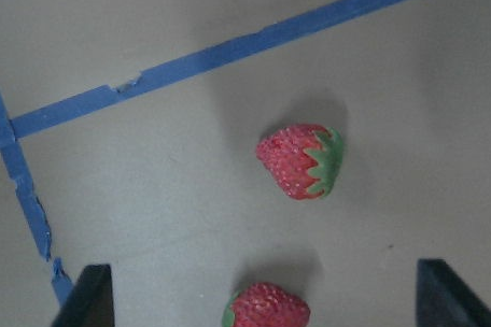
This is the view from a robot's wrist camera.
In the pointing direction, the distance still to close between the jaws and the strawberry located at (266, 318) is 4.6 centimeters.
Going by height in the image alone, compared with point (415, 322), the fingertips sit higher.
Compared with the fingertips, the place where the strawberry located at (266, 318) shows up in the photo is lower.
